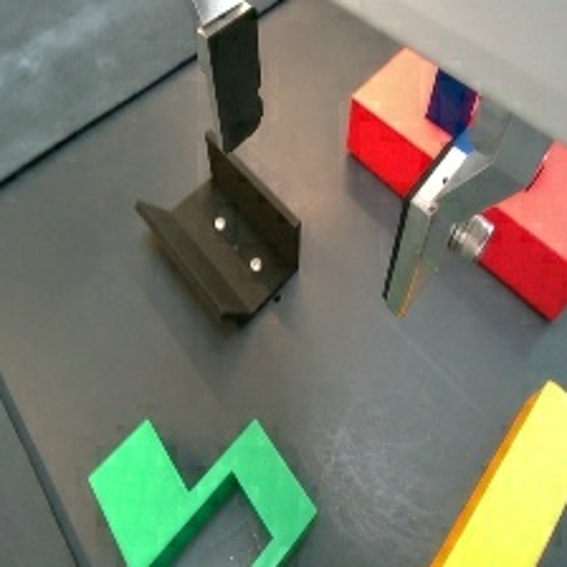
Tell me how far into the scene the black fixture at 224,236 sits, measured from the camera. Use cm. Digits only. 36.9
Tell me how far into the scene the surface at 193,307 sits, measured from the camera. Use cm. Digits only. 34.3
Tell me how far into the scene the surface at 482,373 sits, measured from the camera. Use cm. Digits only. 31.2
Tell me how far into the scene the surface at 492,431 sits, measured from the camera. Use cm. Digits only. 29.2
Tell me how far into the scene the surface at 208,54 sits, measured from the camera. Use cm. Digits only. 15.5
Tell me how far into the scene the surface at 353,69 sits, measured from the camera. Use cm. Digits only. 48.9
